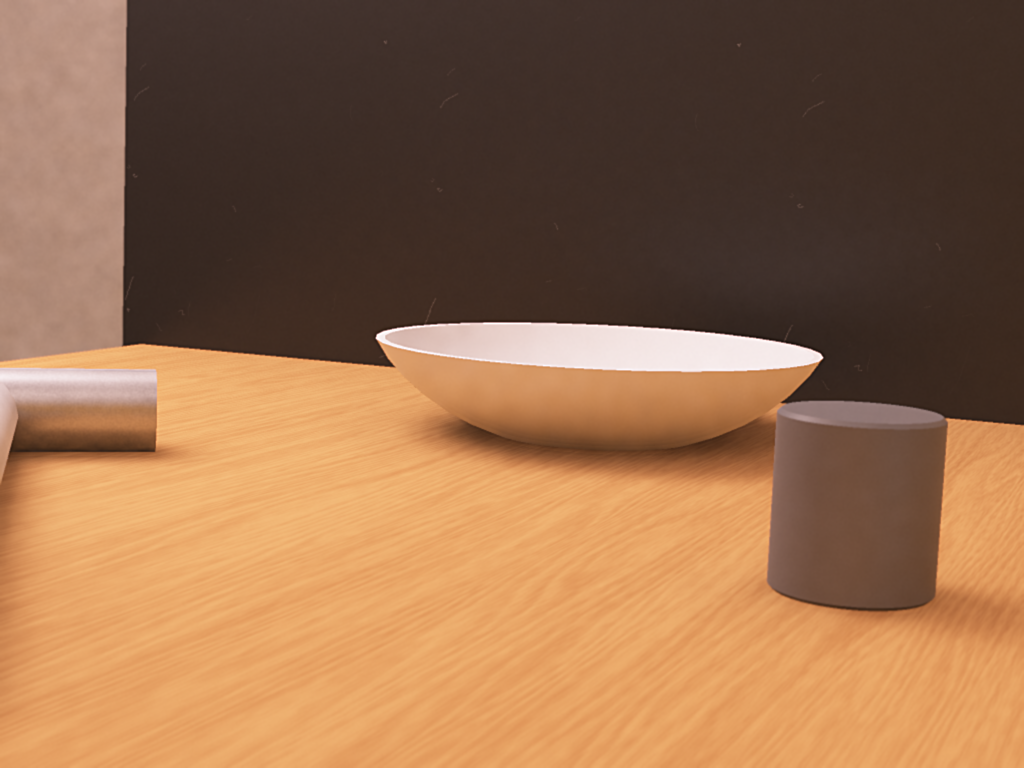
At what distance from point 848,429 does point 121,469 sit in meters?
0.241

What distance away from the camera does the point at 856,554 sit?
38.0 centimetres

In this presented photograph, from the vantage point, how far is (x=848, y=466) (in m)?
0.378

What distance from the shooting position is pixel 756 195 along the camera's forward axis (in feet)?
2.419

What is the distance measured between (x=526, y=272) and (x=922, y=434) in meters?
0.418

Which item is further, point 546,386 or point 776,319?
point 776,319

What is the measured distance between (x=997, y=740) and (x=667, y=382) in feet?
0.870

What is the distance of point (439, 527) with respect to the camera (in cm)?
45.4

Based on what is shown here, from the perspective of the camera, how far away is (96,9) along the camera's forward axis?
11.269 ft

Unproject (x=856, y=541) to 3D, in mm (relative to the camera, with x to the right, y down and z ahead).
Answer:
(77, 35, 380)

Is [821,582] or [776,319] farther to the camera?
[776,319]

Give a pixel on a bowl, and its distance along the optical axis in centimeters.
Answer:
[597,393], 55.3 centimeters

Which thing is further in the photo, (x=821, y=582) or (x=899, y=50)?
(x=899, y=50)

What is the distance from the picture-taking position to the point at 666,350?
694 millimetres

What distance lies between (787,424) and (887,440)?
24 millimetres

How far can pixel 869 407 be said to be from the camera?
15.91 inches

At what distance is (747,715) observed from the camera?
11.97 inches

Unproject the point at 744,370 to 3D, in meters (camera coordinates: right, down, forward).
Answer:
(0.077, -0.004, 0.559)
